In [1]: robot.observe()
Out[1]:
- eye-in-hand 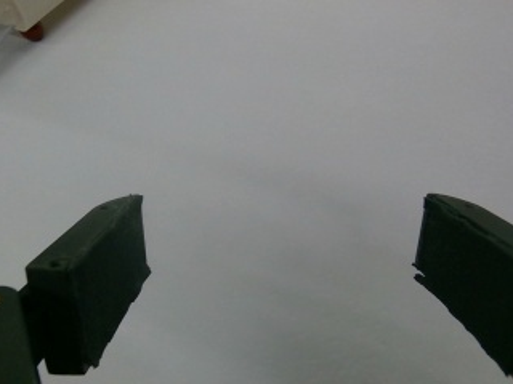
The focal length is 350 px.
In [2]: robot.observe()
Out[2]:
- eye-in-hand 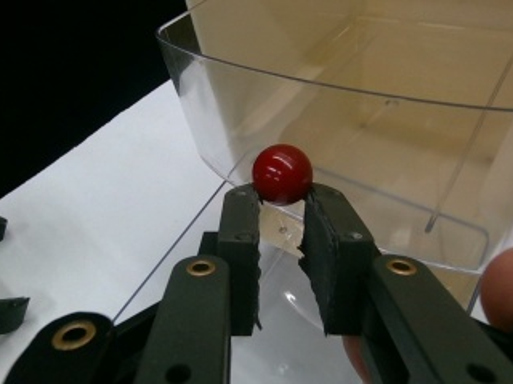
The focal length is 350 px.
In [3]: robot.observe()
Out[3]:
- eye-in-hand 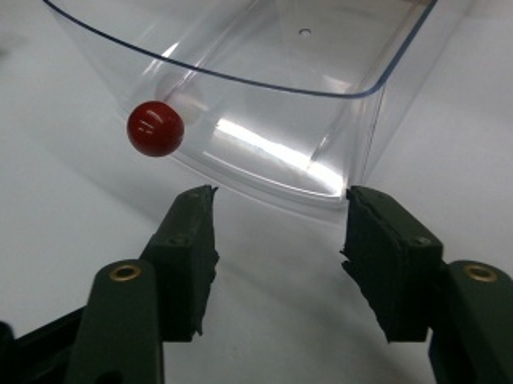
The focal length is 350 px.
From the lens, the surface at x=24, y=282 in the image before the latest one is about 10.3 inches away.
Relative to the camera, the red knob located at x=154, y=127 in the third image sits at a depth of 4.2 inches.
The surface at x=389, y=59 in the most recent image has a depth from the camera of 6.6 inches.
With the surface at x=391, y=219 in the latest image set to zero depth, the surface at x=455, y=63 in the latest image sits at 3.4 inches.
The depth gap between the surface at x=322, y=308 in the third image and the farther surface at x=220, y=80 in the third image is 2.5 inches.
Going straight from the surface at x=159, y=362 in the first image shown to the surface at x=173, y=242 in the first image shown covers 2.1 inches.
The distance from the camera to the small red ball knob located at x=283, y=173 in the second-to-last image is 4.3 inches.
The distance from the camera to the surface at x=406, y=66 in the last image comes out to 6.5 inches.
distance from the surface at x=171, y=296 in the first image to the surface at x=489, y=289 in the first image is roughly 4.8 inches
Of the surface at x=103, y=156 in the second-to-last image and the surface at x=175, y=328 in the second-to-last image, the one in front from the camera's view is the surface at x=175, y=328 in the second-to-last image.
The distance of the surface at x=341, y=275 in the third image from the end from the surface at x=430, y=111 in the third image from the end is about 5.0 inches.
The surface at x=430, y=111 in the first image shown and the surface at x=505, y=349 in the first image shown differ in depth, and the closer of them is the surface at x=505, y=349 in the first image shown.
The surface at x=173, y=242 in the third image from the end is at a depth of 6.7 inches.
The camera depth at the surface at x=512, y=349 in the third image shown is 1.9 inches.
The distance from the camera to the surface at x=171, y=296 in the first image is 6.1 inches.
